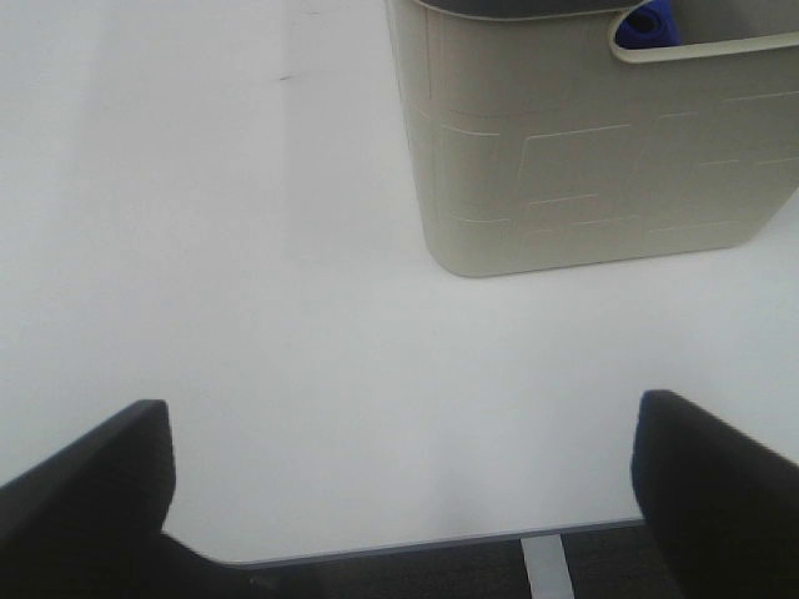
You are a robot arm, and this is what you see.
How far must the jaws travel forward to reach the level of the folded towel at (649, 23)?
Options: 13 inches | 7 inches
13 inches
Is the folded towel at (649, 23) to the gripper's left or to its right?
Options: right | left
right
In the image seen by the wrist camera, must the arm shift upward or downward to aim at the folded towel at (649, 23)?
Options: down | up
up
